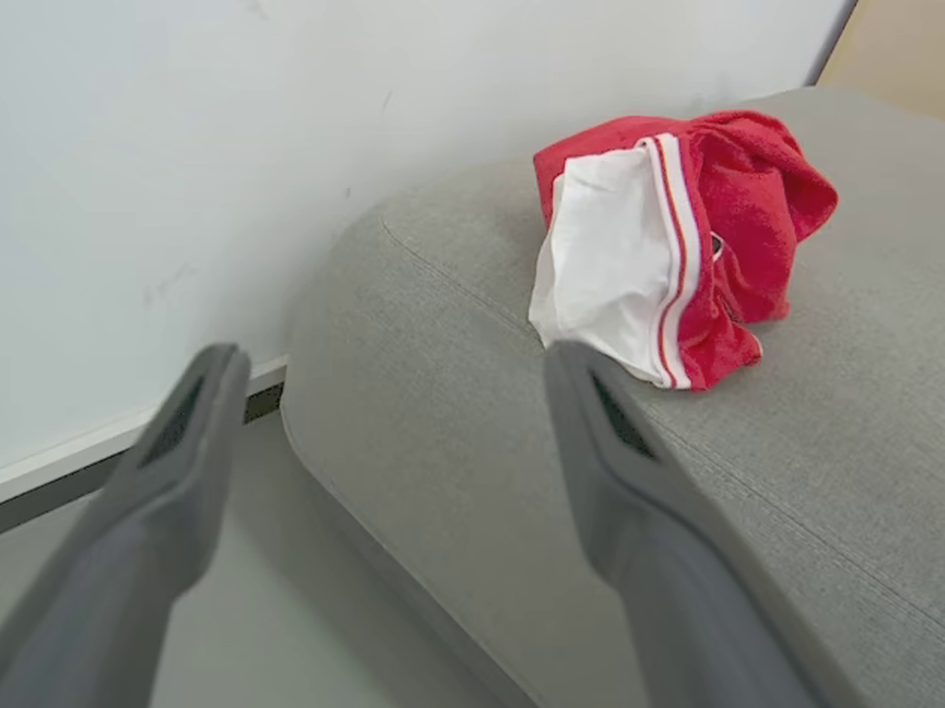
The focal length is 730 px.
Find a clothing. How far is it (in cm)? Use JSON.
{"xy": [687, 202], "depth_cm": 40.6}
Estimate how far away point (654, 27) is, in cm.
94.2
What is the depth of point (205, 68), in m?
0.526
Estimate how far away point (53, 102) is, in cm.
46.2
